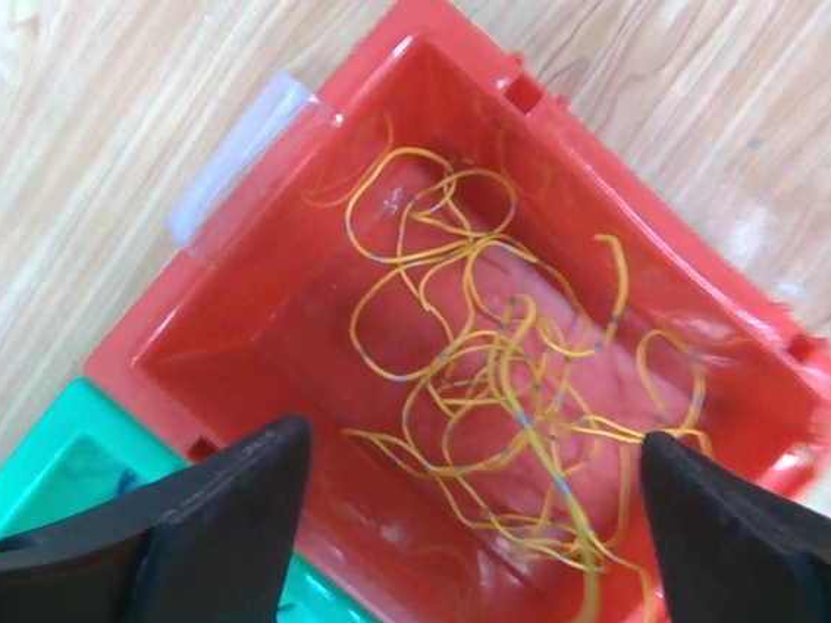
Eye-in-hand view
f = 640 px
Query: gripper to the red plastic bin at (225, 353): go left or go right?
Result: It's left for the red plastic bin.
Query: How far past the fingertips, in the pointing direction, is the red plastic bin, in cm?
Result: Looks like 3.9cm.
